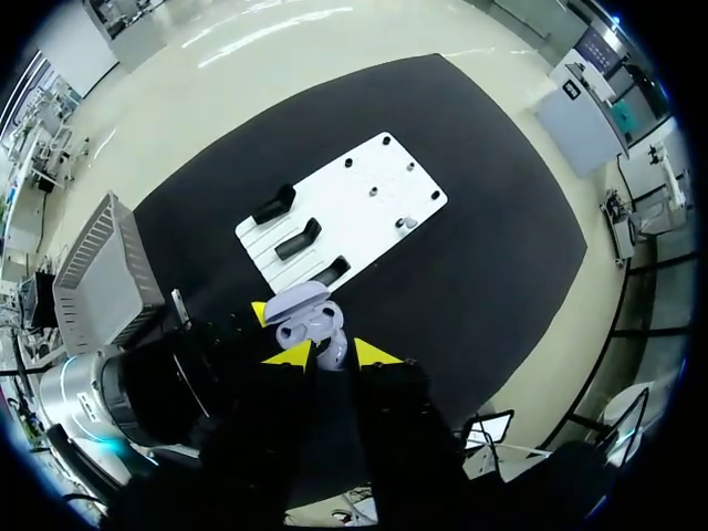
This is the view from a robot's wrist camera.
| point <456, 393> distance to camera | 29.6 cm |
| farther from viewpoint point <319, 329> vs point <422, 188> | point <422, 188> |
| point <507, 407> range from camera | 64.1 cm |
| point <177, 343> distance to camera | 13.9 cm |
| depth to point <483, 278> | 32.6 cm |
| real distance point <319, 329> to point <483, 278> | 29.9 cm |
| camera range to point <273, 148> | 35.0 cm |
